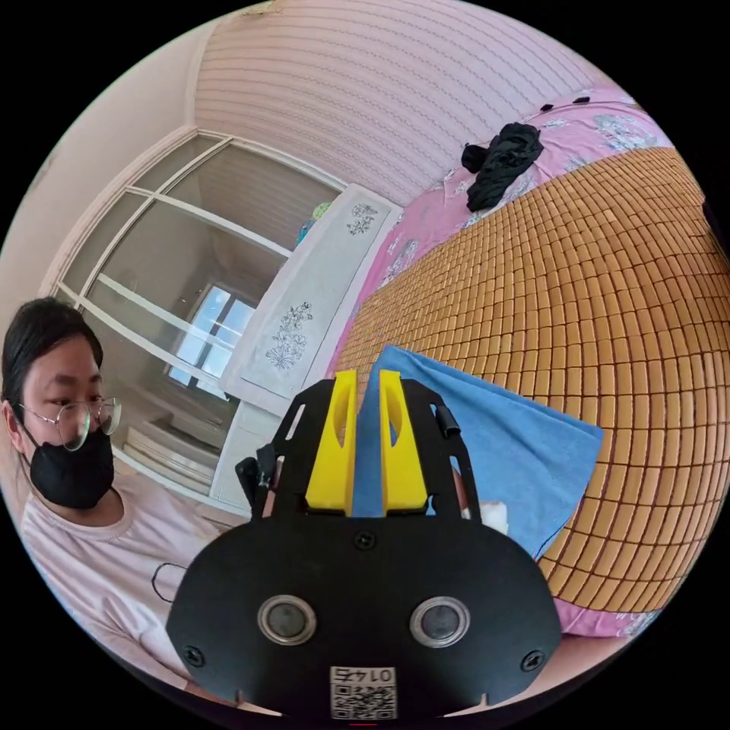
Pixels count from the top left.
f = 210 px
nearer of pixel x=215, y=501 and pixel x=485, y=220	pixel x=485, y=220
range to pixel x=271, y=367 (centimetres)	108.6
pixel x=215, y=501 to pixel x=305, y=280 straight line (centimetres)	159.8
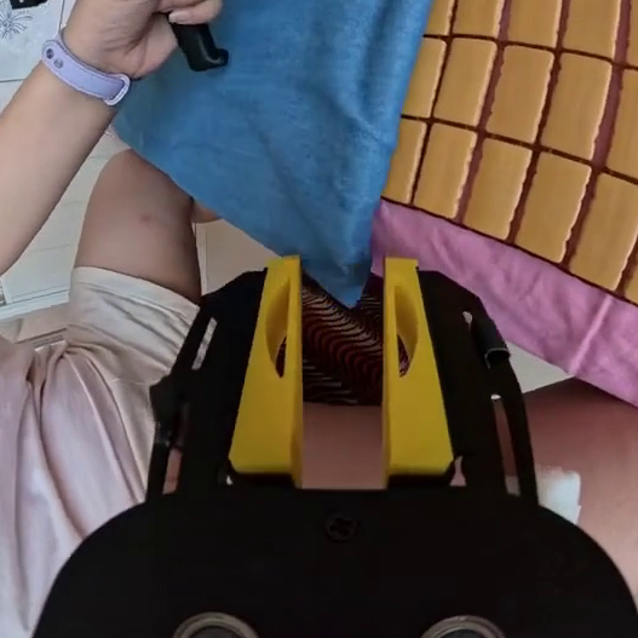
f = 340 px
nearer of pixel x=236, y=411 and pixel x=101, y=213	pixel x=236, y=411
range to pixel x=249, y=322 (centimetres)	9.2
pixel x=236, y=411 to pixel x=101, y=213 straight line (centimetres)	47.2
